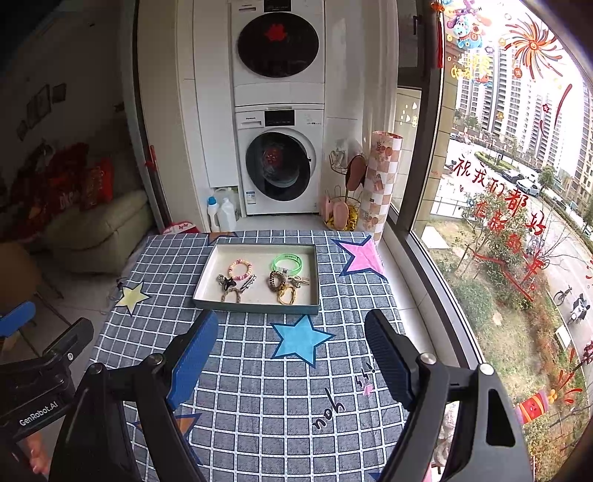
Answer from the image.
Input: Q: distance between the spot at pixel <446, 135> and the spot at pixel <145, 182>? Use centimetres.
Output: approximately 182.6 centimetres
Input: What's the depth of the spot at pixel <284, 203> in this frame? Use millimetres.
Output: approximately 1741 millimetres
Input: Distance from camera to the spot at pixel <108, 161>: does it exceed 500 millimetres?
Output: yep
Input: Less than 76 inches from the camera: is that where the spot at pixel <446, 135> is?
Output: yep
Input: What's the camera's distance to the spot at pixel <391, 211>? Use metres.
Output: approximately 1.522 metres
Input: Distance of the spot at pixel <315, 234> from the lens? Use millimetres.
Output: approximately 726 millimetres
